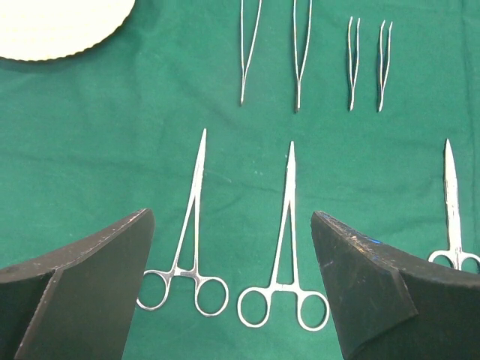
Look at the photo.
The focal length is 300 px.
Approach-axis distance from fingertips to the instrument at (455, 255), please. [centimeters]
3.6 cm or so.
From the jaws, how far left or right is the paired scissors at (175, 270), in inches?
Something like 1.8 in left.
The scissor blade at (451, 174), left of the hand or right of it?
Right, no doubt.
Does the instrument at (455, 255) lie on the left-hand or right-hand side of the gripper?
Hmm, right.
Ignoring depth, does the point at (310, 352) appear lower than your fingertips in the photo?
Yes.
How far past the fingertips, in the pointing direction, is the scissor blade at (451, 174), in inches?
Around 4.0 in to go.
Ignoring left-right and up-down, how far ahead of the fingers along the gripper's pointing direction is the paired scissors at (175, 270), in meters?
Close to 0.016 m.
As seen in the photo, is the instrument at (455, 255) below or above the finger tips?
The instrument at (455, 255) appears below the finger tips in the photo.
